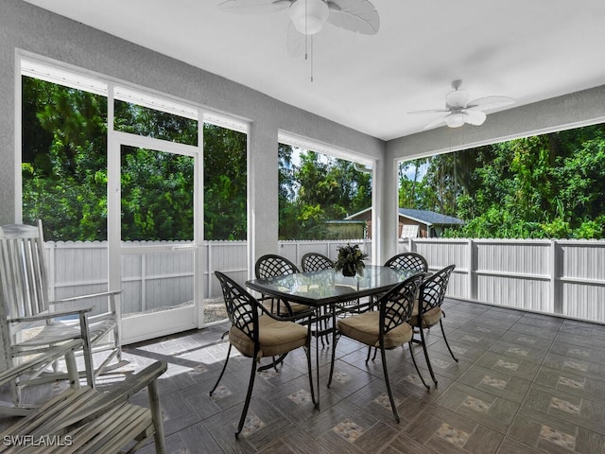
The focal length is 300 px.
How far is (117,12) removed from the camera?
8.05 feet

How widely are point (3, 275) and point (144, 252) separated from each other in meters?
1.18

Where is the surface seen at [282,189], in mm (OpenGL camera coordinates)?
(-364, 668, -5301)

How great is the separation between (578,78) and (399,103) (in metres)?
2.02

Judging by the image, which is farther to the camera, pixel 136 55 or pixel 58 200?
pixel 58 200

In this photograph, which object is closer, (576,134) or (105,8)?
(105,8)

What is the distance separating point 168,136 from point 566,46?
4137mm

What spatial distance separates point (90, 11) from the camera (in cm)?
244

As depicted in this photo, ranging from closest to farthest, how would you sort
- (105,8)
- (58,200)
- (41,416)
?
(41,416) → (105,8) → (58,200)

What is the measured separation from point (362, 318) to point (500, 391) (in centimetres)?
111

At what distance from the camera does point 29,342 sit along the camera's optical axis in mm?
1912

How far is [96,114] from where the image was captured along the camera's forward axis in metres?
3.80

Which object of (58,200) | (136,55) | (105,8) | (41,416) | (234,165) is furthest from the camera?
(234,165)

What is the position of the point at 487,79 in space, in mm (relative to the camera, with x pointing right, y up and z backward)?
(2200, 1750, -3527)

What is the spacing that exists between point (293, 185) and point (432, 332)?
3354mm

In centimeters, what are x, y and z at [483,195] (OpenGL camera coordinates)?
(306, 54, -501)

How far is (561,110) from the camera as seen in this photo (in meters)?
3.98

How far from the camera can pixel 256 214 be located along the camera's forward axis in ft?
12.6

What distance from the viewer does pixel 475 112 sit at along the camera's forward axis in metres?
3.50

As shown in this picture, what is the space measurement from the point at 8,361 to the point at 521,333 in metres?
4.69

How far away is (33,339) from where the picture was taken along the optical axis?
6.52 ft

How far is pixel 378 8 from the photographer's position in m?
2.39

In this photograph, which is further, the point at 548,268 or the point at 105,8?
the point at 548,268
